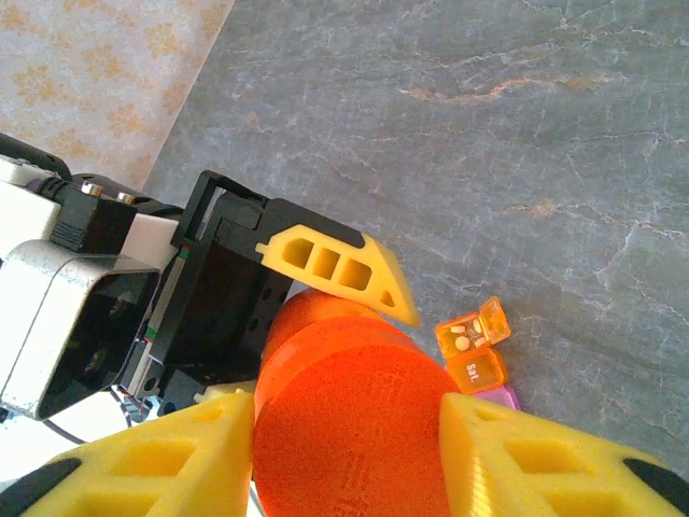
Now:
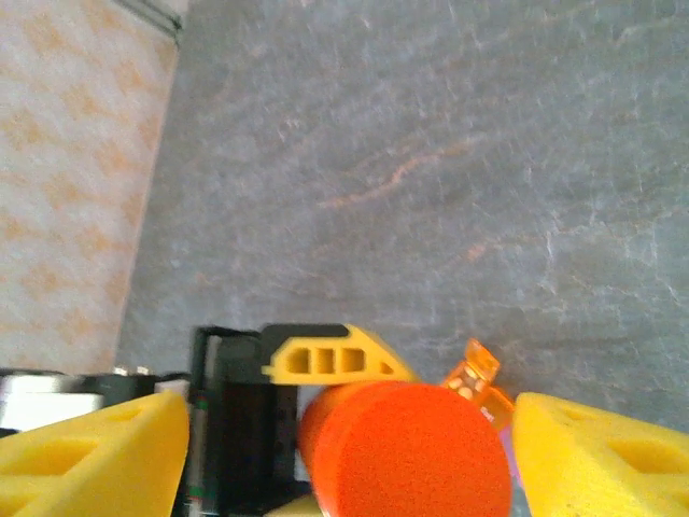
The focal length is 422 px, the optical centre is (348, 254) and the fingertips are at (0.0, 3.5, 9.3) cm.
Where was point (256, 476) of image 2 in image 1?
[220, 343]
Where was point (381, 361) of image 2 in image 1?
[385, 289]
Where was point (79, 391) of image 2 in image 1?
[36, 192]
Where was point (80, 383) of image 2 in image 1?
[39, 183]
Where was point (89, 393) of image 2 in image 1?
[49, 199]
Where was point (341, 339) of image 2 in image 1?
[353, 249]
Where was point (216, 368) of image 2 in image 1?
[211, 223]
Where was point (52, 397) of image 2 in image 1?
[7, 188]
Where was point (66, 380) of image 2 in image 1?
[25, 173]
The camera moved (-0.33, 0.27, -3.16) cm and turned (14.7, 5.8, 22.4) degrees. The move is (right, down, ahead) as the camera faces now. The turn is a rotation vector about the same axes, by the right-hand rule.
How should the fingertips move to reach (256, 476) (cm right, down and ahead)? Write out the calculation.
In image 1: (220, 343)
Lens distortion: small
Without the rotation = (220, 343) rotated by (-14.7, -5.8, -22.4) degrees = (229, 528)
Disparity in y = 528 − 476 = 52 px
Pixels from centre = 528 − 254 = 274 px
Depth = (focal length × move down − pixels from centre × move ahead) / disparity = (422 × 0.27 − 274 × (-3.16)) / 52 = (113.94 − (-865.84)) / 52 = 979.78 / 52 = 18.8 cm
Right of the camera = (x − centre x) × depth / focal length = (256 − 348) × 18.8 / 422 = -4.1 cm
Down from the camera = (y − centre y) × depth / focal length = (476 − 254) × 18.8 / 422 = 9.9 cm
From the fingertips = (right, down, depth) − fingertips = (-4.1, 9.9, 18.8) − (0.0, 3.5, 9.3) = (-4.1, 6.4, 9.5) cm
Would the fingertips close on that exact spot? no
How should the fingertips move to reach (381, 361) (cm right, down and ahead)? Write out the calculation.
In image 1: (385, 289)
Lens distortion: small
Without the rotation = (385, 289) rotated by (-14.7, -5.8, -22.4) degrees = (377, 390)
Disparity in y = 390 − 361 = 29 px
Pixels from centre = 390 − 254 = 136 px
Depth = (focal length × move down − pixels from centre × move ahead) / disparity = (422 × 0.27 − 136 × (-3.16)) / 29 = (113.94 − (-429.76)) / 29 = 543.7 / 29 = 18.7 cm
Right of the camera = (x − centre x) × depth / focal length = (381 − 348) × 18.7 / 422 = 1.5 cm
Down from the camera = (y − centre y) × depth / focal length = (361 − 254) × 18.7 / 422 = 4.7 cm
From the fingertips = (right, down, depth) − fingertips = (1.5, 4.7, 18.7) − (0.0, 3.5, 9.3) = (1.5, 1.2, 9.4) cm
Would the fingertips close on that exact spot? no
